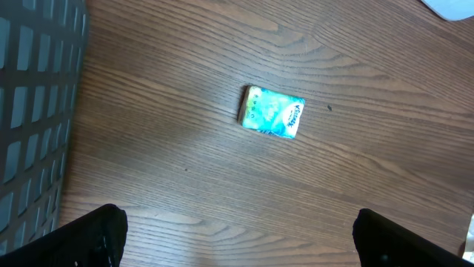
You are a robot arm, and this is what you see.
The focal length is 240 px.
Tell me how much farther the gripper must advance to line up with the green-and-teal packet at (270, 110). Use a full sentence. Answer: Along where the gripper points, the separation between its tips and the green-and-teal packet at (270, 110) is 21.0 centimeters.
From the wrist camera view, is the green-and-teal packet at (270, 110) on the gripper's left side? True or false? Answer: False
